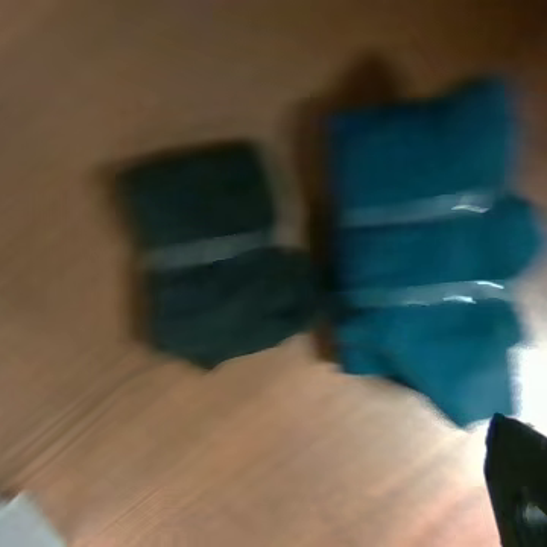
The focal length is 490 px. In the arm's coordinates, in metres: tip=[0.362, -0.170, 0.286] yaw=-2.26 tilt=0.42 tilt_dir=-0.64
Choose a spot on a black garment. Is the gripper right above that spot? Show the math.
Black garment: pixel (234, 295)
Spot straight below the gripper: (218, 317)
Gap right in the image ≈ 0.011 m
Gap up in the image ≈ 0.016 m
Image right, in the arm's axes = (cos(yaw), sin(yaw)) = (cos(-2.26), sin(-2.26)) = (-0.636, -0.772)
Image up, in the arm's axes = (-sin(yaw), cos(yaw)) = (0.772, -0.636)
Move = gap right · image right + gap up · image up = 0.011 · (-0.636, -0.772) + 0.016 · (0.772, -0.636) = (0.005, -0.019) m
Target = tip + move = (0.362, -0.170) + (0.005, -0.019) = (0.367, -0.189) m
Length of the move = √(0.005² + (-0.019)²) = 0.01965 m
Lined up (within 0.02 m)? 0.01965 < 0.02, so yes
